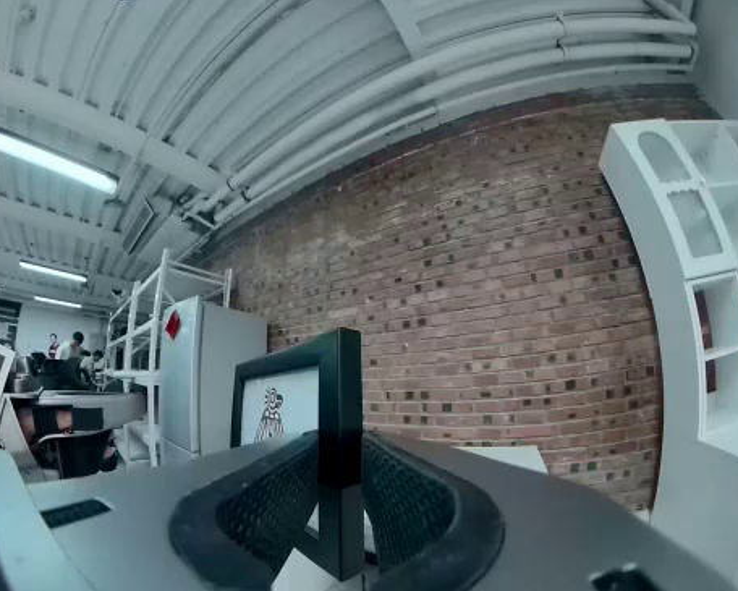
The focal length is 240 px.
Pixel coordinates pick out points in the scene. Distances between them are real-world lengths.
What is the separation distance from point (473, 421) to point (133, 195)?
11.366ft

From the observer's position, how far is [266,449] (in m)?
0.08

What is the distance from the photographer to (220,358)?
119.5 cm

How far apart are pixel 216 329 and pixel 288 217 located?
104.1cm

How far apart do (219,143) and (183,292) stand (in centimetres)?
133.5

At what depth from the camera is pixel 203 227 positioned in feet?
6.91

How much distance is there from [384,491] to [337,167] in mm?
1929

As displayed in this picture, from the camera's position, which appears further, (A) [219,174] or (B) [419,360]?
(A) [219,174]

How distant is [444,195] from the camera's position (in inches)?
49.99

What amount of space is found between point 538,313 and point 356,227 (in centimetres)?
107.4

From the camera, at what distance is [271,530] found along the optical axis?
0.06 meters

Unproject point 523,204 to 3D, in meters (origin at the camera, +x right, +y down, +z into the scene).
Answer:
(0.743, -0.440, 1.067)

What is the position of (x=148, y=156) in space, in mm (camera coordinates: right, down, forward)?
(-1705, -1162, 1372)

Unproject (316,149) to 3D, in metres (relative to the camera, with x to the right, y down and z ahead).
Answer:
(-0.322, -0.951, 1.457)

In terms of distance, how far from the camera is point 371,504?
8.5cm

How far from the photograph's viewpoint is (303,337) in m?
1.49

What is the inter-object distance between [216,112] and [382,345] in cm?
199.8

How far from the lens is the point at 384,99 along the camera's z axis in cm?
132.8

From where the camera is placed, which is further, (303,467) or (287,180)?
(287,180)

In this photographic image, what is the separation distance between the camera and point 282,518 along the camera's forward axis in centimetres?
6.6

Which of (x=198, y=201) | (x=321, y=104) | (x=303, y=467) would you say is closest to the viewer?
(x=303, y=467)

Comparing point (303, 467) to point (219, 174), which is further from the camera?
point (219, 174)

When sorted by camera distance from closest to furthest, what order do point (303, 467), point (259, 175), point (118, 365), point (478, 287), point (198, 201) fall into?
point (303, 467) → point (478, 287) → point (259, 175) → point (198, 201) → point (118, 365)
